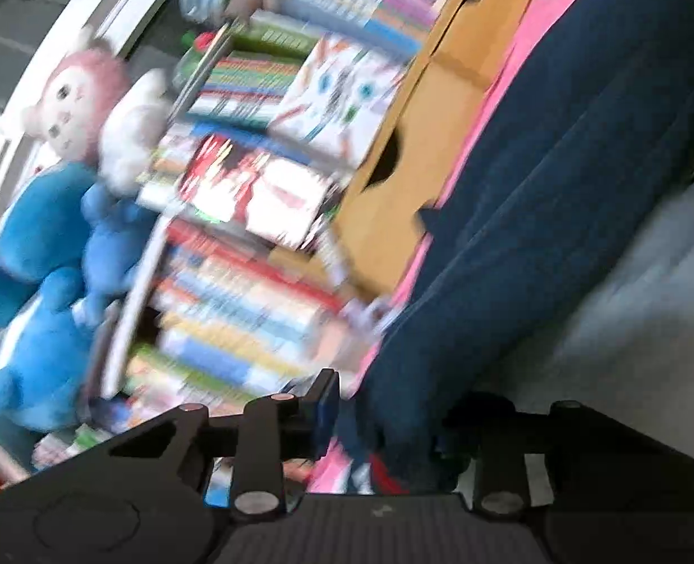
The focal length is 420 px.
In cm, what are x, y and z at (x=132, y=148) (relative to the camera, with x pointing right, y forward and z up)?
(-24.2, 40.7, 14.7)

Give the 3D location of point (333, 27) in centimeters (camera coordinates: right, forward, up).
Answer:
(-2.0, 40.1, 28.0)

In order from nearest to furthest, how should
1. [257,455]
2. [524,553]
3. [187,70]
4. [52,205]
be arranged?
[524,553]
[257,455]
[52,205]
[187,70]

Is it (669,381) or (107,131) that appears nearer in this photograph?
(669,381)

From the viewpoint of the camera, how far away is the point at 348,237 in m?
0.371

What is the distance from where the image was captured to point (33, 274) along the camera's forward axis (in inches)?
14.44

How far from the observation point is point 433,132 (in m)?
0.375

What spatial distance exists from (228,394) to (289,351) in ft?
0.263

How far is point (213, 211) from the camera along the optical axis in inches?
15.82

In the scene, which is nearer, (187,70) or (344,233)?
(344,233)

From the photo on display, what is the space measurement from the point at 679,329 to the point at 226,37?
0.497 metres

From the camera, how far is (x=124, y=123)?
406 mm

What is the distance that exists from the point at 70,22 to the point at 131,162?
13.34 inches

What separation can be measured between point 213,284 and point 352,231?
0.482ft

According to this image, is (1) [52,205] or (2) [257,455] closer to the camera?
(2) [257,455]

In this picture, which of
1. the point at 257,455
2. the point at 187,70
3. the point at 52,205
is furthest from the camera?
the point at 187,70

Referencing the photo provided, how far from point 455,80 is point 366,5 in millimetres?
132

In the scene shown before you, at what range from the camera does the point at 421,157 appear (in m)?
0.374

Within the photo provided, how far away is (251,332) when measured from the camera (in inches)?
16.25

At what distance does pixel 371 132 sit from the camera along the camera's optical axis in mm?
370

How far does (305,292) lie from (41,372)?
306 mm

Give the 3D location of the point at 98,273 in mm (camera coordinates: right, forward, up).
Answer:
(-263, 386, 9)

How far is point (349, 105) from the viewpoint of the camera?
0.368m
